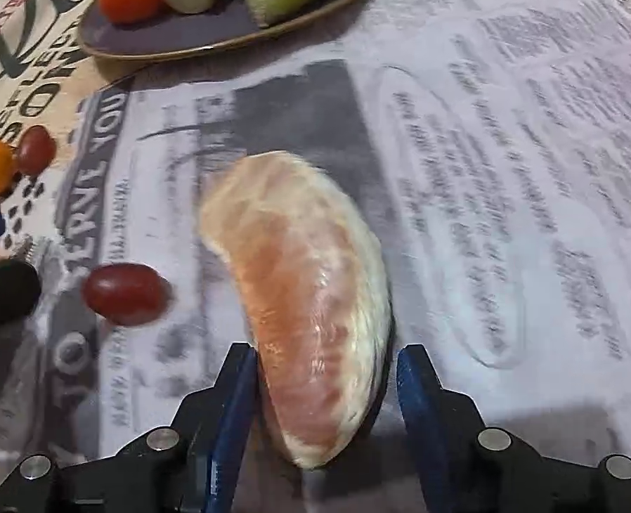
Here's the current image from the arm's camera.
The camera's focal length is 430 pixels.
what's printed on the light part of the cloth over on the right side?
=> it has blurry lines of dark text, a bit like a newspaper page.
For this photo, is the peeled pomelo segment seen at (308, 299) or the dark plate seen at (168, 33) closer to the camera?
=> peeled pomelo segment
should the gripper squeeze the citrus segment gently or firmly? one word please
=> gently
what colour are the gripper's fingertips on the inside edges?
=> dark blue
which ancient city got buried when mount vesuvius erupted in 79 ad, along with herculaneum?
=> pompeii
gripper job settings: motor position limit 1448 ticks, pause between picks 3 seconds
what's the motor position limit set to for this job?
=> 1448 ticks
